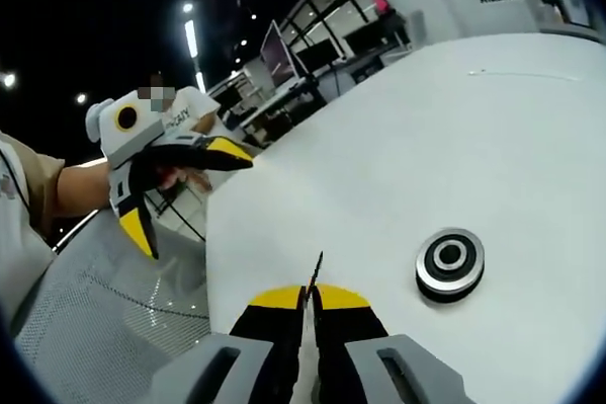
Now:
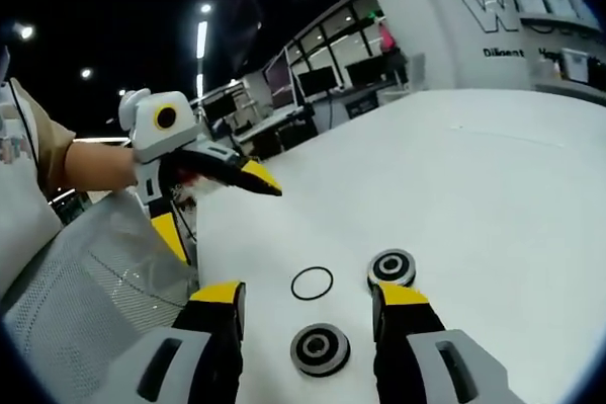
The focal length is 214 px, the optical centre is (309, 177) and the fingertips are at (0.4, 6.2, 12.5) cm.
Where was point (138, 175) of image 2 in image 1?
[110, 182]
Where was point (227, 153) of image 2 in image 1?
[193, 137]
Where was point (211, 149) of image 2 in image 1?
[180, 138]
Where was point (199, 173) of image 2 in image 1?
[175, 166]
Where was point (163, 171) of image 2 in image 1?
[135, 172]
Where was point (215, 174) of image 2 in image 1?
[188, 163]
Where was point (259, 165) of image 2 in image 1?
[228, 141]
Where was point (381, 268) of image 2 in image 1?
[437, 261]
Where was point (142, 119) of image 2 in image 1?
[104, 126]
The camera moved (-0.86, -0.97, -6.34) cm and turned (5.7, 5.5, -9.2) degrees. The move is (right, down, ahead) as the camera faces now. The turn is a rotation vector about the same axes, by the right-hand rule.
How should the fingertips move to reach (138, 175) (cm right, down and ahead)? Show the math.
Match in image 1: (110, 182)
Lens distortion: too large to triangulate
Estimated depth ≈ 17.2 cm
Right of the camera ≈ -18.1 cm
Down from the camera ≈ -0.2 cm
Offset = (right, down, depth) - fingertips = (-18.1, -0.2, 17.2) - (0.4, 6.2, 12.5) = (-18.5, -6.4, 4.7) cm
Is that point where the fingertips would close? no
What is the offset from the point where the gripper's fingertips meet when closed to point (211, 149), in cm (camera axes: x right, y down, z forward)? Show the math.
Match in image 1: (180, 138)
Lens distortion: too large to triangulate
Estimated depth ≈ 22.0 cm
Right of the camera ≈ -10.9 cm
Down from the camera ≈ -3.2 cm
Offset = (right, down, depth) - fingertips = (-10.9, -3.2, 22.0) - (0.4, 6.2, 12.5) = (-11.3, -9.4, 9.5) cm
Is that point where the fingertips would close? no
